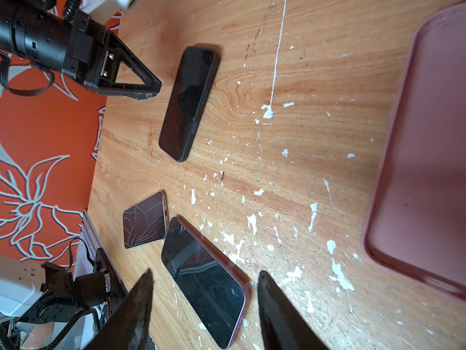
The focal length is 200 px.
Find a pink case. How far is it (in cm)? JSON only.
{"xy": [427, 222], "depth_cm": 11.7}
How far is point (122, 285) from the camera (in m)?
0.41
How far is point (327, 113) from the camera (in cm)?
16.1
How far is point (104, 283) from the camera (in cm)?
42.8
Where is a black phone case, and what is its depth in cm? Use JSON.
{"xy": [210, 78], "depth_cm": 26.3}
